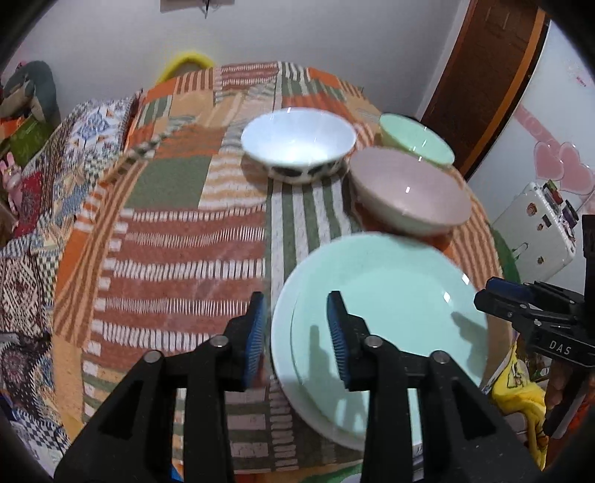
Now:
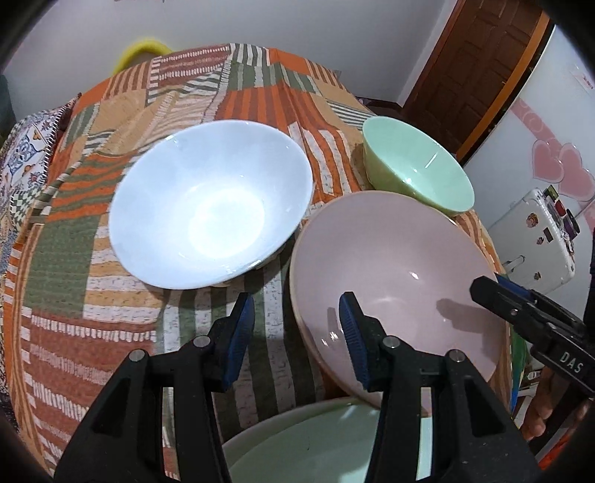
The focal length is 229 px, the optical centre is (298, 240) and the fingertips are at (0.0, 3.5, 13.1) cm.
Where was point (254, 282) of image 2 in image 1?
[326, 182]
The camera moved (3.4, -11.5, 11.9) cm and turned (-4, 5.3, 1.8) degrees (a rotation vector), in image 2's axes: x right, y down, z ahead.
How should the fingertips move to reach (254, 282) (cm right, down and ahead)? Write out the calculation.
In image 1: (326, 182)
Lens distortion: small
With the camera's turn undone = (326, 182) rotated by (4, -5.3, -1.8) degrees = (303, 165)
Shift in y = 165 - 282 = -117 px
Pixels from centre = 165 - 240 = -75 px
Depth = (focal length * move down - pixels from centre * move ahead) / shift = (229 * (-11.5) - (-75) * 11.9) / (-117) = (-2633.5 - (-892.5)) / (-117) = -1741 / (-117) = 14.9 cm
Right of the camera = (x - centre x) * depth / focal length = (254 - 298) * 14.9 / 229 = -2.9 cm
Down from the camera = (y - centre y) * depth / focal length = (282 - 240) * 14.9 / 229 = 2.7 cm
From the fingertips = (right, down, depth) - fingertips = (-2.9, 2.7, 14.9) - (0.0, 3.5, 13.1) = (-2.9, -0.8, 1.8) cm
Between the fingers? no
